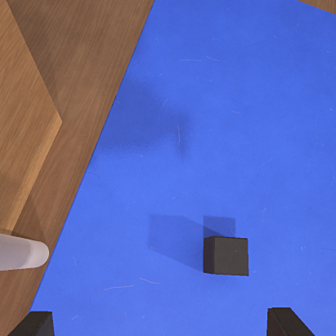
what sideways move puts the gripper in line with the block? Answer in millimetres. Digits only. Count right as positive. +57
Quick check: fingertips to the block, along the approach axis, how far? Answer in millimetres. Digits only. 147
